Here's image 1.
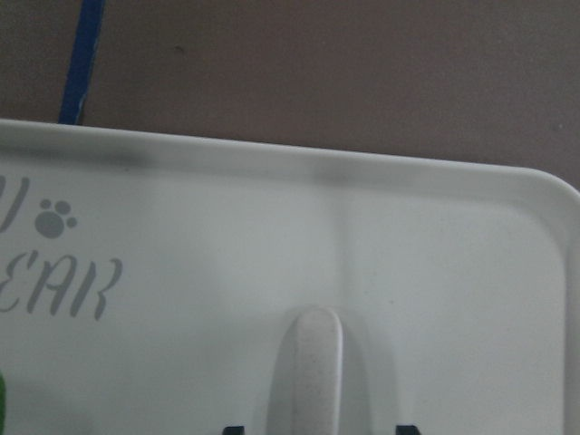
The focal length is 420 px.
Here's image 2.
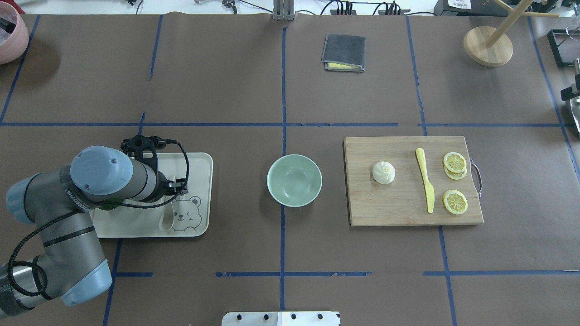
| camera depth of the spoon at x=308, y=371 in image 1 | 6.1 inches |
